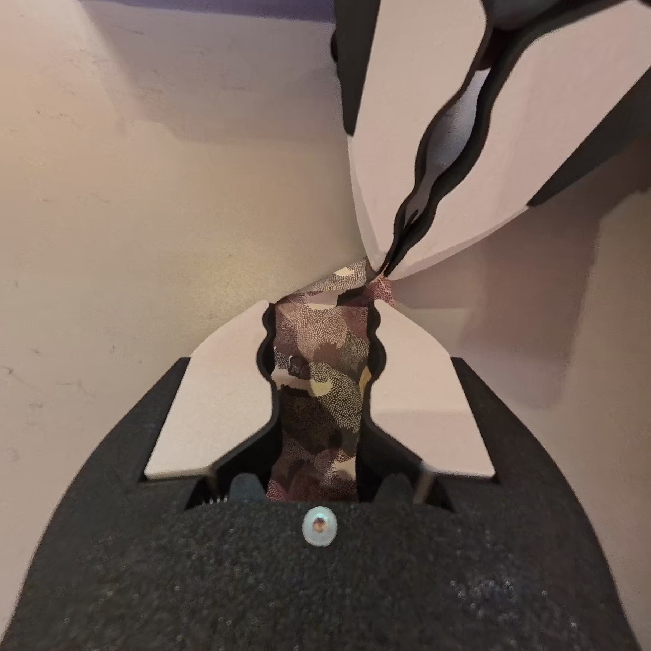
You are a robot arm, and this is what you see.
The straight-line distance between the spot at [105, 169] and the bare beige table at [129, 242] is 0.046m.
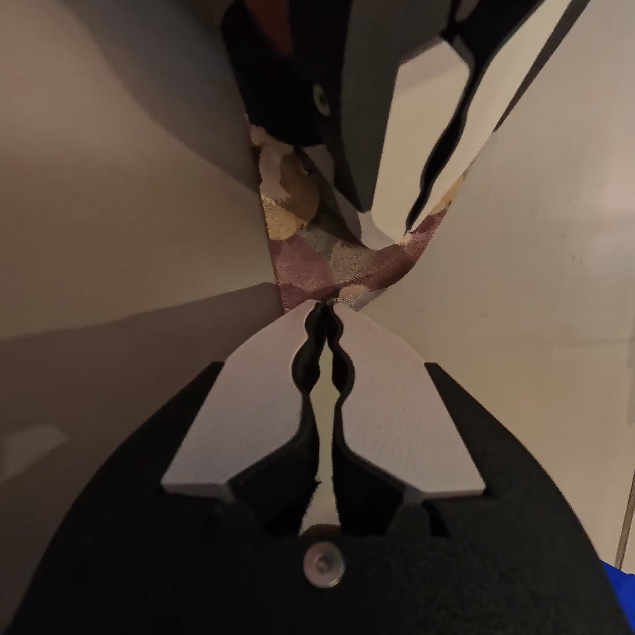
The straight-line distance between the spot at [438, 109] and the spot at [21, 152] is 0.117m.
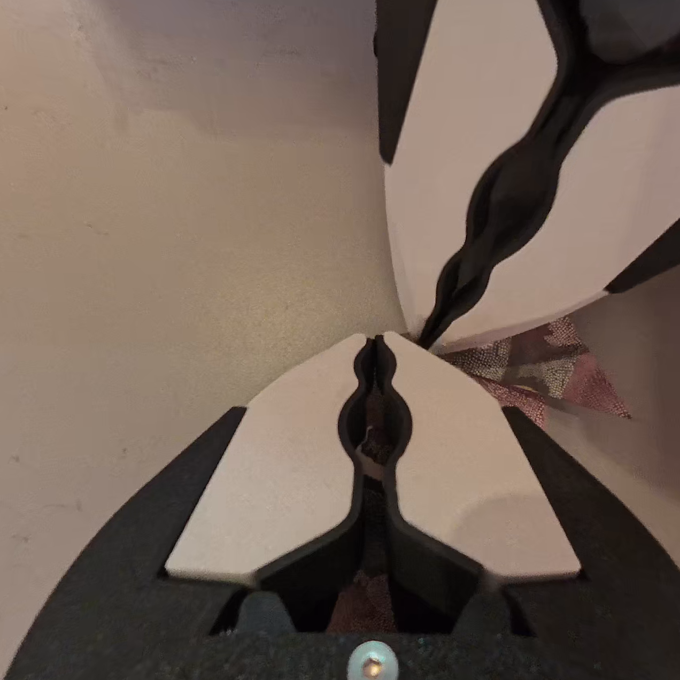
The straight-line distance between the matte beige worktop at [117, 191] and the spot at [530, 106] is 0.151m.
